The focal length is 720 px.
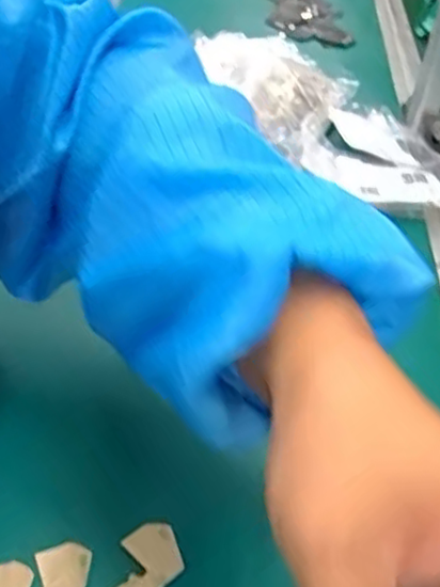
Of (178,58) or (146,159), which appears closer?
(146,159)

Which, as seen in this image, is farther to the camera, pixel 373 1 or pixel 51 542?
pixel 373 1

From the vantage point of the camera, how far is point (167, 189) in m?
0.274

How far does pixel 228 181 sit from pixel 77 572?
0.192 metres

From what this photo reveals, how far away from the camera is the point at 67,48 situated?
1.015 ft

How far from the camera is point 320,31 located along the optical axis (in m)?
0.803

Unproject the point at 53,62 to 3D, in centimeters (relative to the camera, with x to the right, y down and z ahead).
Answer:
(-7.0, -9.7, 30.9)

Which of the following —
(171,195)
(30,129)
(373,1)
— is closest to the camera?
(171,195)

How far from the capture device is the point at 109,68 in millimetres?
320

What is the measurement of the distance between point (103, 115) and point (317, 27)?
0.572 metres

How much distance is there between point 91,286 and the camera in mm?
296

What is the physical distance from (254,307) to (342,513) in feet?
0.223

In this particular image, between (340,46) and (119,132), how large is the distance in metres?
0.541

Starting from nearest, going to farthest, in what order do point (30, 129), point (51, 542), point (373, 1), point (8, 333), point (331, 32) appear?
1. point (30, 129)
2. point (51, 542)
3. point (8, 333)
4. point (331, 32)
5. point (373, 1)

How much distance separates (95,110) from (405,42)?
60.6 centimetres

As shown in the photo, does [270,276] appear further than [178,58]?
No

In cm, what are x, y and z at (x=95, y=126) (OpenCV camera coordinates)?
(-5.2, -7.0, 30.8)

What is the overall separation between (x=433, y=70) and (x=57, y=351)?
39.2 cm

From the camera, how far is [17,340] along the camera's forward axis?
430 mm

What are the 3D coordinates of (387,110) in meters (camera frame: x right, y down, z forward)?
(0.150, -0.164, 0.649)

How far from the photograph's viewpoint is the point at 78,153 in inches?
12.22

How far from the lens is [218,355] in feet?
0.747

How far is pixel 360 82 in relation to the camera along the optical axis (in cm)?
68.7
